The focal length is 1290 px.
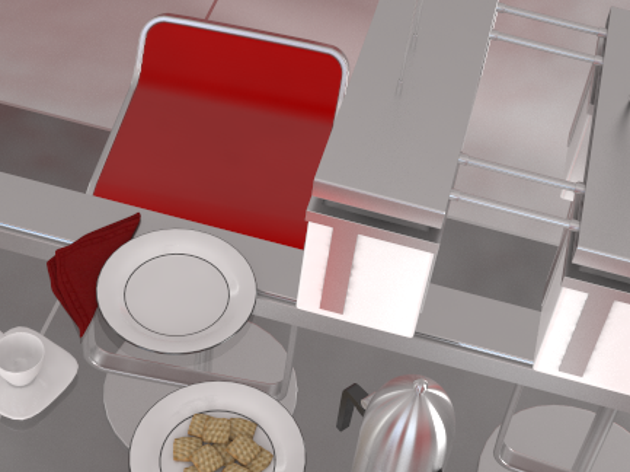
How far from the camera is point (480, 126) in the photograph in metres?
3.54

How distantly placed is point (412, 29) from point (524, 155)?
100 inches

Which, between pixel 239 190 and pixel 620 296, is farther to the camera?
pixel 239 190

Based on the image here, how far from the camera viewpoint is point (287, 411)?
65.9 inches

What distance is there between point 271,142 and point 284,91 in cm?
11

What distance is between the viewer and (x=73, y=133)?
133 inches

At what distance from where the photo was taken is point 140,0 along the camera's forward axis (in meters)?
3.74

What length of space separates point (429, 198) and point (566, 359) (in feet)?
0.61

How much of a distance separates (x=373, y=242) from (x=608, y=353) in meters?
0.21

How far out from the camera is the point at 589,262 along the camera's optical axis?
3.11ft

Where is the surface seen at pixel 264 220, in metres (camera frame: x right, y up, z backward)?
(-0.09, 0.03, -2.25)

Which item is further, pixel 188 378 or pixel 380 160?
pixel 188 378

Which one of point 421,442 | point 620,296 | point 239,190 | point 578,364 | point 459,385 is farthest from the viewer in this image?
point 239,190

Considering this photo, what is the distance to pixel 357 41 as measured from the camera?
372cm

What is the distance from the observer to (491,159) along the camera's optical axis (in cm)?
346

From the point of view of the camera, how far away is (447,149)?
3.25ft

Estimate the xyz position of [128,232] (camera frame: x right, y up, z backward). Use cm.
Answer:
(-26, 1, -185)

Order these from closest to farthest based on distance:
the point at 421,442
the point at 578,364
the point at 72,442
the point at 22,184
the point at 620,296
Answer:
the point at 620,296
the point at 578,364
the point at 421,442
the point at 72,442
the point at 22,184

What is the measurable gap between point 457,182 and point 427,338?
1.64m

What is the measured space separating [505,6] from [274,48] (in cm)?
130

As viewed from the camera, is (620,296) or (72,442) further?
(72,442)

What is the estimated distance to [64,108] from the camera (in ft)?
11.2

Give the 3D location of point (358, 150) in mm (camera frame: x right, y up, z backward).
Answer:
(33, 65, -980)
